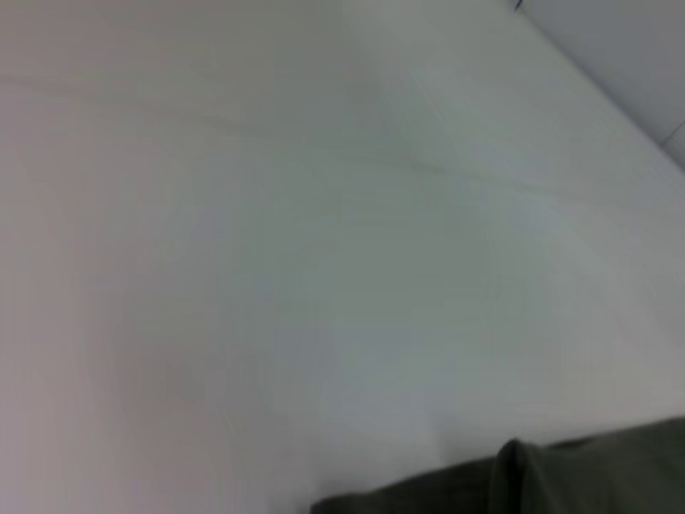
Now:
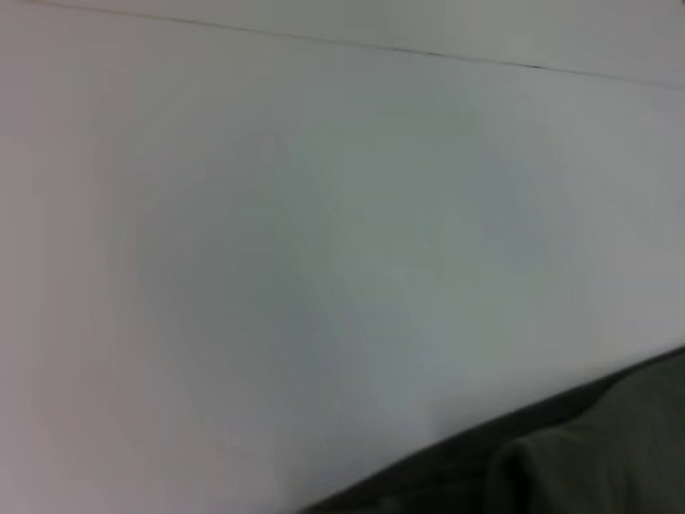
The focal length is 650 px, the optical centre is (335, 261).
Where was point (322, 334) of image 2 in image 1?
[350, 371]
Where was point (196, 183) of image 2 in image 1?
[252, 245]
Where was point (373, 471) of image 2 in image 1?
[390, 482]
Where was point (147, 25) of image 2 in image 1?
[216, 125]
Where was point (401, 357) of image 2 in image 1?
[415, 397]
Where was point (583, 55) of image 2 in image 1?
[572, 180]
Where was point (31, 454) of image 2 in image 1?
[126, 427]
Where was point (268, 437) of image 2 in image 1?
[306, 442]
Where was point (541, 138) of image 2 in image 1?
[534, 242]
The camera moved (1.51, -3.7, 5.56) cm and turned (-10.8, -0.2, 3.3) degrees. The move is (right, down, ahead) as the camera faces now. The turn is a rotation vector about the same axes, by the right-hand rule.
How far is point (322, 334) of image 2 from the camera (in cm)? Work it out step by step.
Match in image 1: (350, 371)
Lens distortion: small
Without the rotation = (350, 371) rotated by (10.8, 0.2, -3.3) degrees = (355, 246)
Shift in y = 246 - 334 = -88 px
Pixels from centre = 246 - 261 = -15 px
Depth = (focal length × move down - pixels from centre × move ahead) / shift = (650 × (-3.7) - (-15) × 5.56) / (-88) = (-2405 - (-83.4)) / (-88) = -2321.6 / (-88) = 26.4 cm
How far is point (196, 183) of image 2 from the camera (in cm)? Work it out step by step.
Match in image 1: (252, 245)
Lens distortion: small
Without the rotation = (252, 245) rotated by (10.8, 0.2, -3.3) degrees = (248, 125)
Shift in y = 125 - 183 = -58 px
Pixels from centre = 125 - 261 = -136 px
Depth = (focal length × move down - pixels from centre × move ahead) / shift = (650 × (-3.7) - (-136) × 5.56) / (-58) = (-2405 - (-756.16)) / (-58) = -1648.84 / (-58) = 28.4 cm
